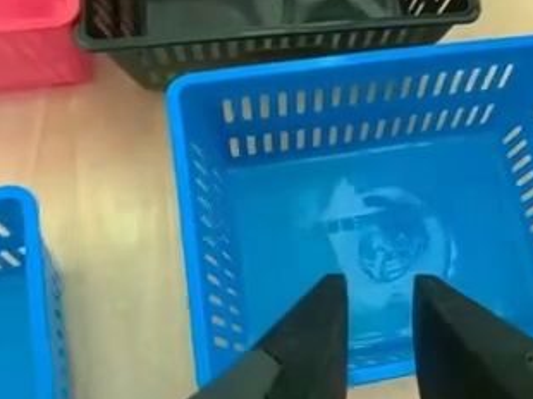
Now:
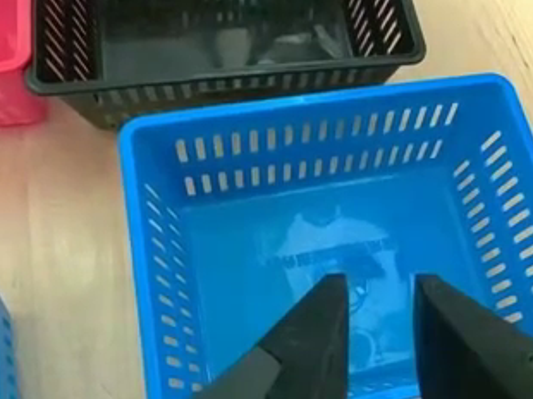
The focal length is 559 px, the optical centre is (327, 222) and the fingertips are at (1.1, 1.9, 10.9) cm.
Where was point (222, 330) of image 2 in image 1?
[264, 291]
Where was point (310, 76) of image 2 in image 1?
[359, 35]
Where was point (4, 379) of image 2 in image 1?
[53, 333]
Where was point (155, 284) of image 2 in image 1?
[201, 244]
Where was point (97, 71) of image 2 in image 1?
[142, 29]
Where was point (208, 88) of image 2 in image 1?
[255, 47]
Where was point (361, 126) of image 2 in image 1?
[411, 88]
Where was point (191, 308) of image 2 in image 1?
[234, 269]
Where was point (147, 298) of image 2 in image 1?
[193, 258]
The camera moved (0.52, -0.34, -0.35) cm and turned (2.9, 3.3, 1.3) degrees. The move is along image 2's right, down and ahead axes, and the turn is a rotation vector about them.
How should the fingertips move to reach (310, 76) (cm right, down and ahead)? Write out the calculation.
Match in image 1: (359, 35)
Lens distortion: small
With the camera's turn undone = (359, 35) rotated by (-2.9, -3.3, -1.3) degrees = (323, 66)
Disparity in x = 323 - 310 = 13 px
Pixels from centre = 323 - 327 = -4 px
Depth = (focal length * move right - pixels from centre * move ahead) / disparity = (559 * 0.52 - (-4) * (-0.35)) / 13 = (290.68 - 1.4) / 13 = 289.28 / 13 = 22.3 cm
Right of the camera = (x - centre x) * depth / focal length = (310 - 327) * 22.3 / 559 = -0.7 cm
Down from the camera = (y - centre y) * depth / focal length = (76 - 222) * 22.3 / 559 = -5.8 cm
Offset = (right, down, depth) - fingertips = (-0.7, -5.8, 22.3) - (1.1, 1.9, 10.9) = (-1.8, -7.7, 11.4) cm
If I closed now, would that point be between the fingertips? no
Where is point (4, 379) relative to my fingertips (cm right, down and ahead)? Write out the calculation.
Match in image 1: (53, 333)
Lens distortion: small
With the camera's turn undone = (53, 333) rotated by (-2.9, -3.3, -1.3) degrees = (11, 374)
Disparity in x = 11 - 4 = 7 px, too small to triangulate
Estimated depth ≈ 18.4 cm
Right of the camera ≈ -10.8 cm
Down from the camera ≈ 5.2 cm
Offset = (right, down, depth) - fingertips = (-10.8, 5.2, 18.4) - (1.1, 1.9, 10.9) = (-11.9, 3.3, 7.5) cm
If I closed now, would that point be between the fingertips? no
